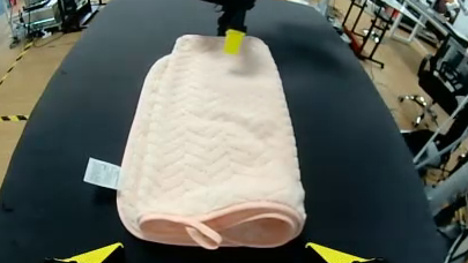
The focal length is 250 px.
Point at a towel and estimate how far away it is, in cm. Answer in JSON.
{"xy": [213, 141], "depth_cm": 27.1}
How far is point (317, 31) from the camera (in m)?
0.563
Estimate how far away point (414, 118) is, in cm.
156.3
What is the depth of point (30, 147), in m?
0.294
